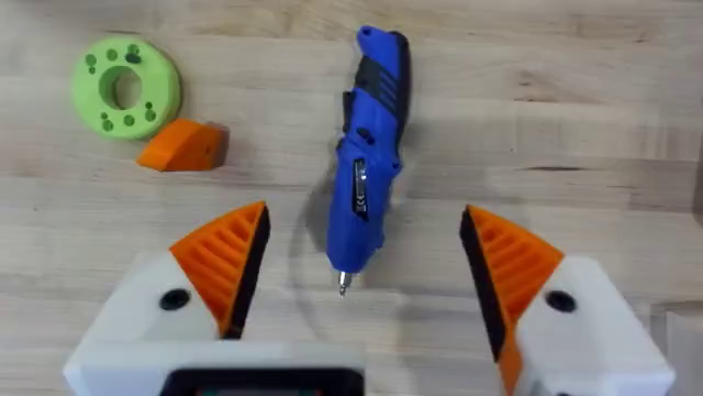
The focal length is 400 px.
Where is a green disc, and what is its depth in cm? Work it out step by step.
Pixel: (118, 55)
Edge pixels: (88, 125), (161, 53)
Span in pixels = sqrt((161 - 88)**2 + (125 - 53)**2) = 103 px
Physical span ~ 8.9 cm
Distance = focal length * physical span / span in pixels = 400 * 8.9 / 103 = 34.6 cm
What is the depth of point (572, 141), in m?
0.36
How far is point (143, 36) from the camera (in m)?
0.36
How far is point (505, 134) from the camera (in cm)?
35.9
